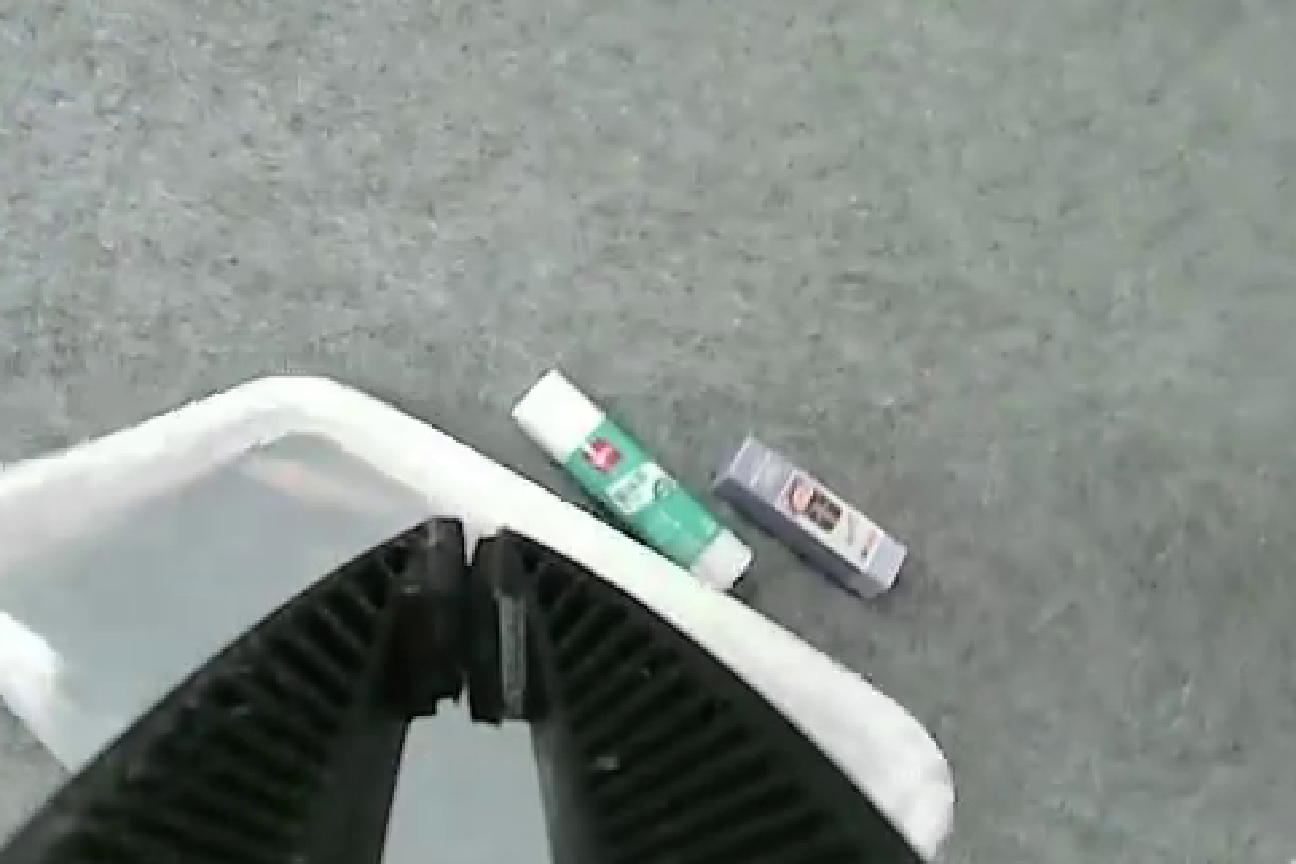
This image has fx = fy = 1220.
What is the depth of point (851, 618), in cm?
37.0
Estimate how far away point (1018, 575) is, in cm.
38.9
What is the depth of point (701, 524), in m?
0.352
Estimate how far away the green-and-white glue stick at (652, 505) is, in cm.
35.0
